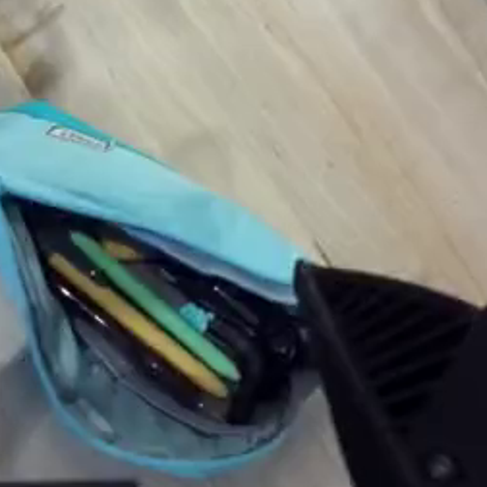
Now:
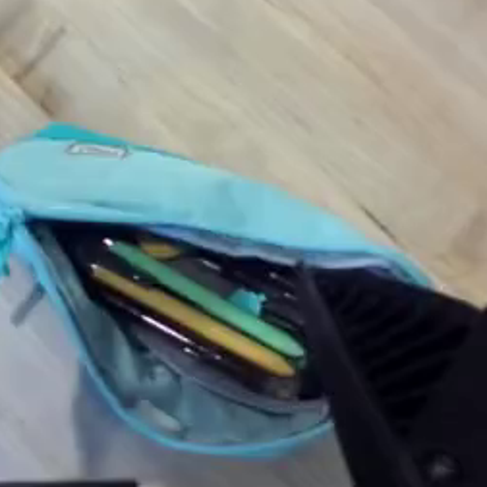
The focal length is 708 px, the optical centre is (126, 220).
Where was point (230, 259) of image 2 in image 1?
[193, 275]
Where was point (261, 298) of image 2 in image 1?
[209, 316]
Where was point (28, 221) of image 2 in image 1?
[2, 196]
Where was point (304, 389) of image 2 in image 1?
[233, 413]
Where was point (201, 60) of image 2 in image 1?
[193, 71]
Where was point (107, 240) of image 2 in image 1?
[71, 231]
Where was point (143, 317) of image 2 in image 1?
[92, 314]
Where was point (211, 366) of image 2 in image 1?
[147, 374]
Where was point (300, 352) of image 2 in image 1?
[236, 376]
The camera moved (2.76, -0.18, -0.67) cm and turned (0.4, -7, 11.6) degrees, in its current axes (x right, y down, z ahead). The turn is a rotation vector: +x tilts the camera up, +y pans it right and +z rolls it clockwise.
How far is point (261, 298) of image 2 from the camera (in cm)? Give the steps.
Match in image 1: (209, 316)
Lens distortion: small
Corrected for the turn = (209, 316) rotated by (-0.4, 7, -11.6) degrees = (317, 295)
Shift in x = 317 - 261 = 56 px
Pixels from centre = 317 - 126 = 191 px
Depth = (focal length * move right - pixels from centre * move ahead) / shift = (708 * 2.76 - 191 * (-0.67)) / 56 = (1954.08 - (-127.97)) / 56 = 2082.05 / 56 = 37.2 cm
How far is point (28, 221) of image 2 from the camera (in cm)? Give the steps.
Match in image 1: (2, 196)
Lens distortion: small
Corrected for the turn = (2, 196) rotated by (-0.4, 7, -11.6) degrees = (87, 218)
Shift in x = 87 - 28 = 59 px
Pixels from centre = 87 - 126 = -39 px
Depth = (focal length * move right - pixels from centre * move ahead) / shift = (708 * 2.76 - (-39) * (-0.67)) / 59 = (1954.08 - 26.13) / 59 = 1927.95 / 59 = 32.7 cm
